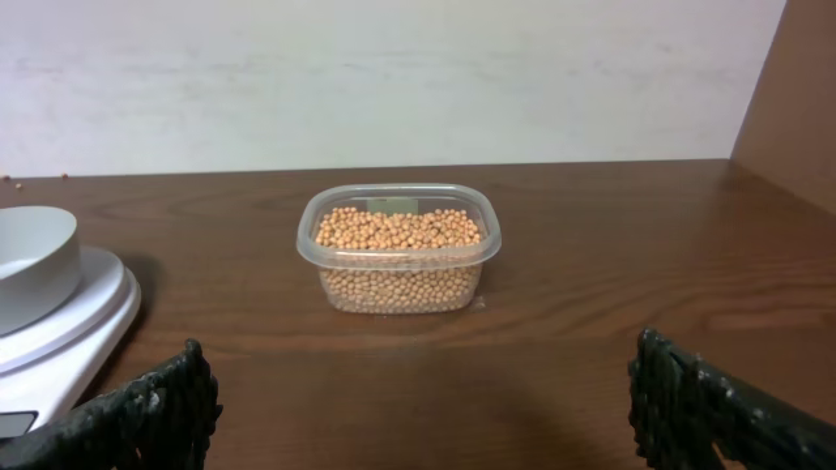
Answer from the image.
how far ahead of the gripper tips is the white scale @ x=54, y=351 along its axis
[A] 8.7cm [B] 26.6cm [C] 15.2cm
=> C
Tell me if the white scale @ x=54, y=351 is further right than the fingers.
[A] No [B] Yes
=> A
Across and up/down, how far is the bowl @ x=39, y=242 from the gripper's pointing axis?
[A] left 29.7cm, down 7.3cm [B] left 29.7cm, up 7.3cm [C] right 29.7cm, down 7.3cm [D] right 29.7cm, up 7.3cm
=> A
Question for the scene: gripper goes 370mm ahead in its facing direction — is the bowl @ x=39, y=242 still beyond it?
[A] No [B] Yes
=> A
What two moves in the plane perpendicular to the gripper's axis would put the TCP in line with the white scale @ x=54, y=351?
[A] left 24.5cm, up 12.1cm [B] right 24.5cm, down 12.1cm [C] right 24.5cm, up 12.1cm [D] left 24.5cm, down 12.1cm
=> D
